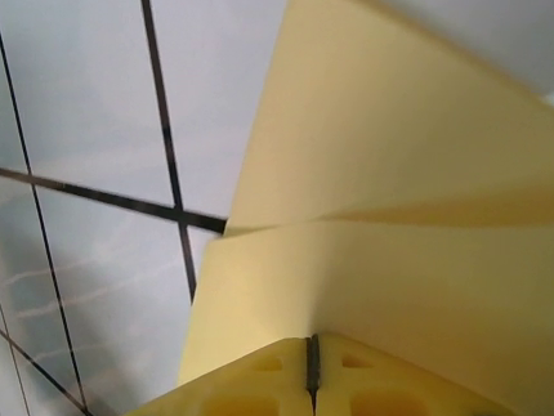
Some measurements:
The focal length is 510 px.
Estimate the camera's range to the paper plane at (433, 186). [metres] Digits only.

0.069

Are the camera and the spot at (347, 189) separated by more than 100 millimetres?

no

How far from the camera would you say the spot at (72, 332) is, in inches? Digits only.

8.1

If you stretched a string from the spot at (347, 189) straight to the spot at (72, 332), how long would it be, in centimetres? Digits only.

16.2

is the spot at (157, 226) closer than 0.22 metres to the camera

yes

